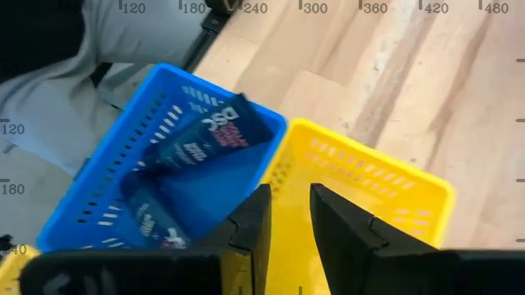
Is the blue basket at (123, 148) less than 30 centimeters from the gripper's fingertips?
Yes.
